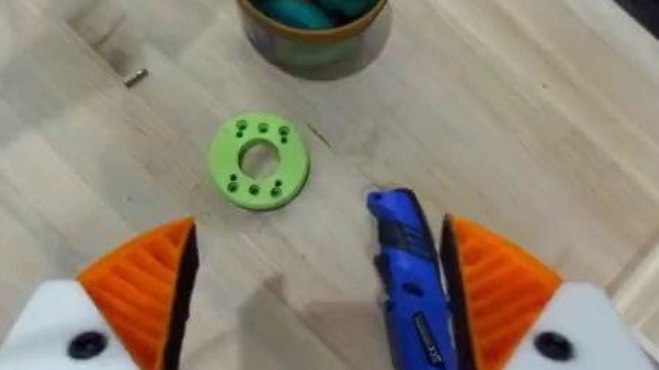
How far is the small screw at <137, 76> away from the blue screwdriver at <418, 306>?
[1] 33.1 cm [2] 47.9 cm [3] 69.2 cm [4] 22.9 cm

[1] 33.1 cm

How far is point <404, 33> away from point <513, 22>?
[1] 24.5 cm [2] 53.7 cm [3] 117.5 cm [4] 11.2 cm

[4] 11.2 cm

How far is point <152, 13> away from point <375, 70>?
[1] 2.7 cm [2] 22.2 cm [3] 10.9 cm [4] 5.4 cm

[2] 22.2 cm

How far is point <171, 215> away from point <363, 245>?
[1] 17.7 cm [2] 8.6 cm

[1] 17.7 cm

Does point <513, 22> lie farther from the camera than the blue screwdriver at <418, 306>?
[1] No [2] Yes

[2] Yes

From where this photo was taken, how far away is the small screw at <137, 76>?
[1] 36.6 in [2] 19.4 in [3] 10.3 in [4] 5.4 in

[2] 19.4 in

